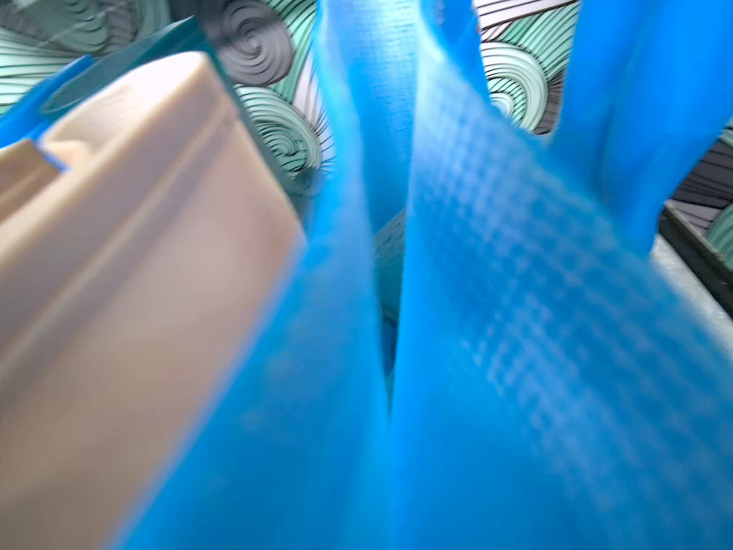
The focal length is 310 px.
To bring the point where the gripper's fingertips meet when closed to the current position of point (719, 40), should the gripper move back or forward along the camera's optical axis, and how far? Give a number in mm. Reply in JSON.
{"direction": "forward", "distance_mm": 36}

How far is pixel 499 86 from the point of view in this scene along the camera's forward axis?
1.448ft

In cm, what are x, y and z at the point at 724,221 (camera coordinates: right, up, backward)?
(37.2, 5.1, -29.0)

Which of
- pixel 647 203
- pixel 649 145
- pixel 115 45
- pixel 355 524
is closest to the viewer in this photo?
pixel 355 524

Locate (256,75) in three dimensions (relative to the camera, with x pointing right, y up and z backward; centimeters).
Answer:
(-15.4, 26.3, -44.8)

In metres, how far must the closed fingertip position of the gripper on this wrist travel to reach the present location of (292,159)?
0.51

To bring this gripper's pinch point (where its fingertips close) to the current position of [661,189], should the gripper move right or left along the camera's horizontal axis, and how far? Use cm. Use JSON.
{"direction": "right", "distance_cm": 19.5}

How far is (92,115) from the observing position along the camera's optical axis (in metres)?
0.11

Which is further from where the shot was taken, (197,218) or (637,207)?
(637,207)

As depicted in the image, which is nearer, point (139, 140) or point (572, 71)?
point (139, 140)

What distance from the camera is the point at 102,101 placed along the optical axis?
0.11 meters

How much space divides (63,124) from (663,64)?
0.26 metres

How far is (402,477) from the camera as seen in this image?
0.296 ft

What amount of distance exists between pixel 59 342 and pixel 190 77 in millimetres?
77

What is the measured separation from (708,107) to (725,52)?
0.03 meters

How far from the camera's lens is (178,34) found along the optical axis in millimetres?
273

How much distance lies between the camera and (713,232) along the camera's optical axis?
0.999 ft

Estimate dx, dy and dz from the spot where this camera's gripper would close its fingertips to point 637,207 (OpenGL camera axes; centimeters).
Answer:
(19.2, 9.6, -11.6)

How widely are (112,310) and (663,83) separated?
25.5cm

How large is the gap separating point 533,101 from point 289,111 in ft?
1.22

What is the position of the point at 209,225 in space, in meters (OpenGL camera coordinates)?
(-0.046, 0.014, -0.095)

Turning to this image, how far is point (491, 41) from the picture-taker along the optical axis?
40.3 cm

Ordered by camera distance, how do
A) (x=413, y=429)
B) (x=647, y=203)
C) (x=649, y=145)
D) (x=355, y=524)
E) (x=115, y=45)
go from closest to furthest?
(x=355, y=524) → (x=413, y=429) → (x=649, y=145) → (x=647, y=203) → (x=115, y=45)

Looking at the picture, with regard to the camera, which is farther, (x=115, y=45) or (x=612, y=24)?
(x=115, y=45)

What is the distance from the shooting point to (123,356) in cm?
7.6

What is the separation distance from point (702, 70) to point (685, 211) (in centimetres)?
28.3

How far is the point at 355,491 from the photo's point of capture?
6.5 centimetres
